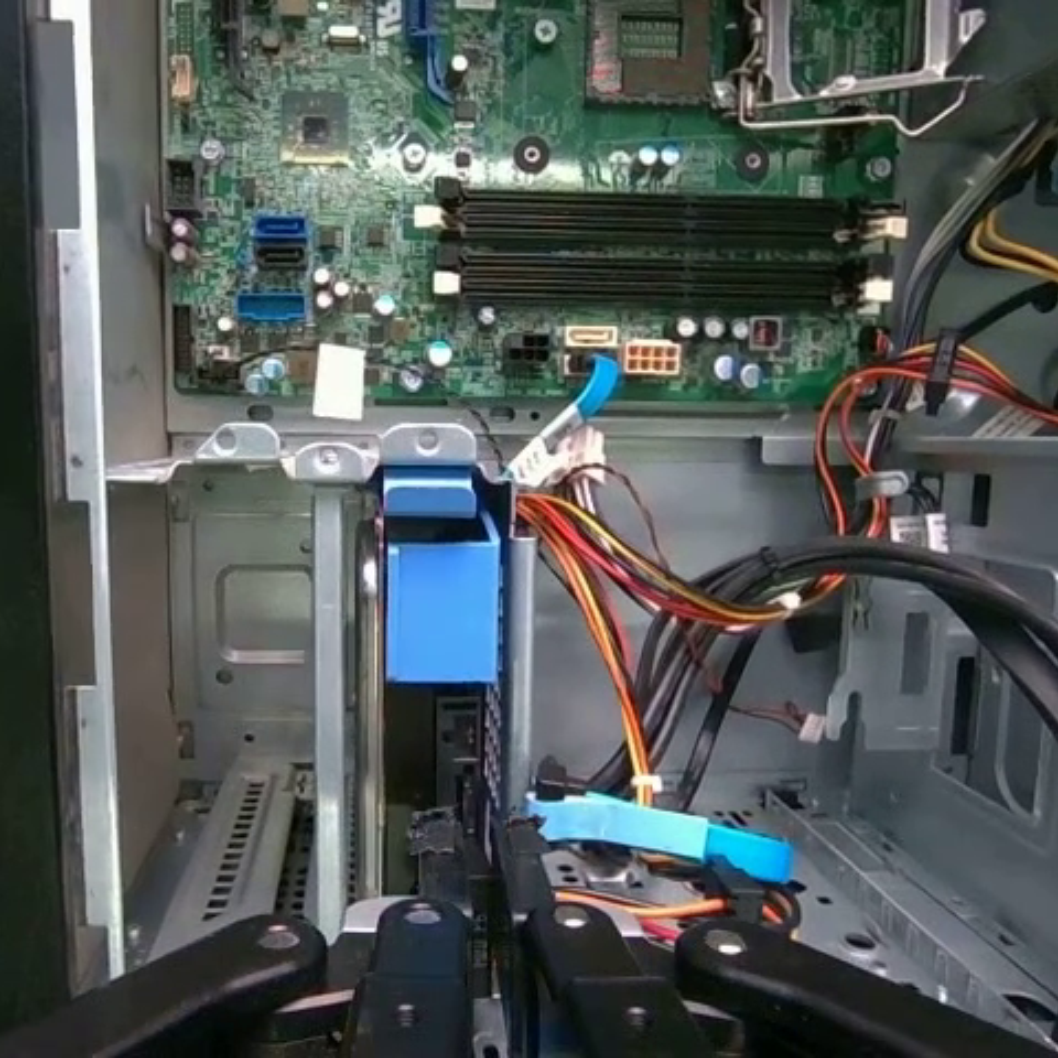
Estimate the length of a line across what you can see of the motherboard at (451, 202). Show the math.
True span ≈ 23.7 cm
Opposite edges: (166, 202), (887, 202)
Span in pixels = 887 - 166 = 721 px
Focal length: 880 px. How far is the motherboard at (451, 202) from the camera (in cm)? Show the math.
Distance from the camera = focal length * true span / span in pixels = 880 * 23.7 / 721 = 28.9 cm
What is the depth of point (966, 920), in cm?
25.1
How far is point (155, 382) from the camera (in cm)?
28.0
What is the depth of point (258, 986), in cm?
10.0
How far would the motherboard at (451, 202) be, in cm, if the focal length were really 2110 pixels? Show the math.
Distance from the camera = focal length * true span / span in pixels = 2110 * 23.7 / 721 = 69.4 cm
